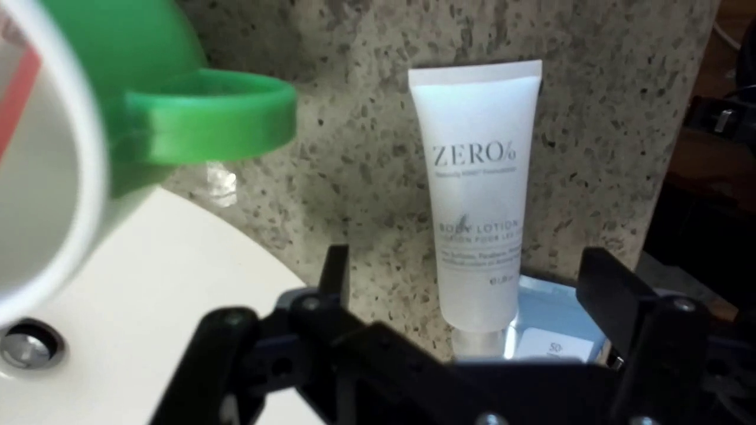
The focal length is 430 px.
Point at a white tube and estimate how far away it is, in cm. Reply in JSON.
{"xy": [476, 101], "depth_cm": 14.7}
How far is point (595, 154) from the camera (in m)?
0.17
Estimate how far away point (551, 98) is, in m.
0.16
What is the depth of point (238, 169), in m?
0.16
